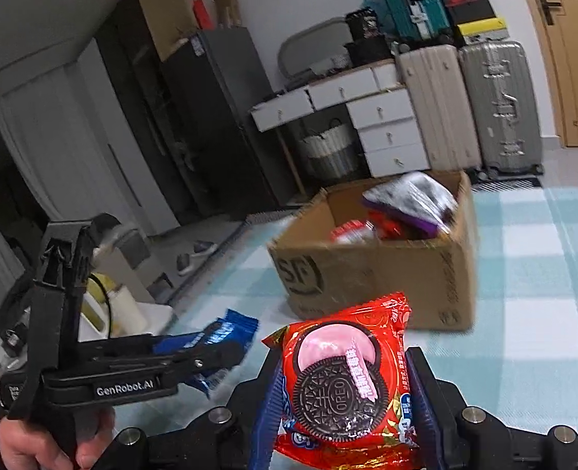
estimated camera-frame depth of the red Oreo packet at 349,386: 8.8 centimeters
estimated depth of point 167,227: 360.4 centimeters
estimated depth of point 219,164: 265.6 centimeters
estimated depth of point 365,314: 11.1 centimeters
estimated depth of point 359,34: 167.0 centimeters
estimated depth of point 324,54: 213.7 centimeters
